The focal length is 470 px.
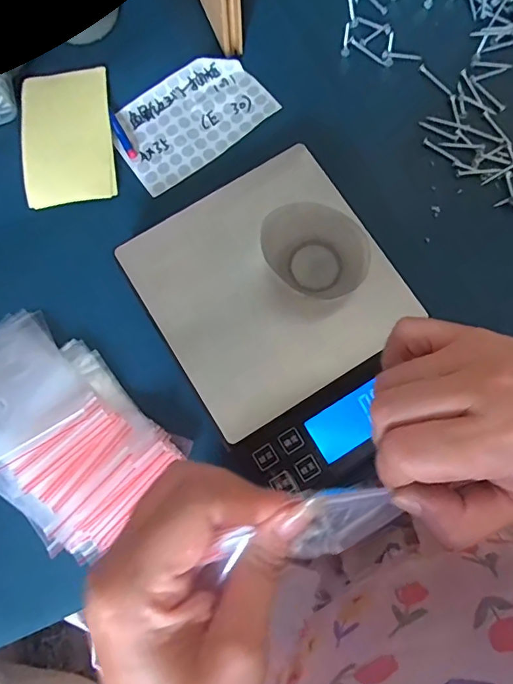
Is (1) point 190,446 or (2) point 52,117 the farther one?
(2) point 52,117

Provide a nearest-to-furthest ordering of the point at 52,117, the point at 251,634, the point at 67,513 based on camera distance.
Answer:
the point at 251,634 → the point at 67,513 → the point at 52,117

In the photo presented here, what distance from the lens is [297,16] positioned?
1.293 ft

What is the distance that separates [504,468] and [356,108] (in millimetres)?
319

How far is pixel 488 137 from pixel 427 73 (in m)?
0.074

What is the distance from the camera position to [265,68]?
15.24 inches

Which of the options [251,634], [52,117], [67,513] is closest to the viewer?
[251,634]

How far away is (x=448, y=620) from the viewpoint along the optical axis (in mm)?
260

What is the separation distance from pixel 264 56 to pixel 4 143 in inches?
8.65

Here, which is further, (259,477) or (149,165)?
(149,165)

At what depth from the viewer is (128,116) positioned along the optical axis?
1.240ft

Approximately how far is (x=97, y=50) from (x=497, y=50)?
12.91 inches

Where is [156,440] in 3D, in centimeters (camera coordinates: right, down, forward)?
(-6.7, 6.6, 31.5)

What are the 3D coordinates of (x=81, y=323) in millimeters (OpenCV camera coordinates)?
(-129, -14, 347)

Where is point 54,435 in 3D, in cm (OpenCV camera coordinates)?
(-13.6, 6.3, 31.7)

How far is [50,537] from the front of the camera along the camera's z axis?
296mm

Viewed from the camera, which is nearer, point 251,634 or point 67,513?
point 251,634

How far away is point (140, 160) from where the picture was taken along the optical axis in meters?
0.373

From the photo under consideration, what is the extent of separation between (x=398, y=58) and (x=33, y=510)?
439mm

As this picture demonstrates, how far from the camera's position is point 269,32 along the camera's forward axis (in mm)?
390

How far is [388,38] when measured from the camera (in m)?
0.392

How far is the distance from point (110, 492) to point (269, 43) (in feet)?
1.208

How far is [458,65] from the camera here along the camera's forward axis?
38.7 cm
